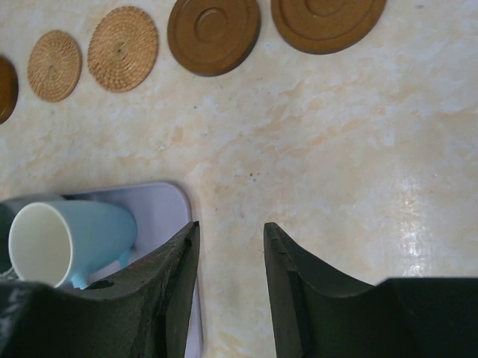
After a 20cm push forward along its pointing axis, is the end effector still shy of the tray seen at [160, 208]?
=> no
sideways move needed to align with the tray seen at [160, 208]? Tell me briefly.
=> Measured sideways from the fingers, the position of the tray seen at [160, 208] is 8.9cm left.
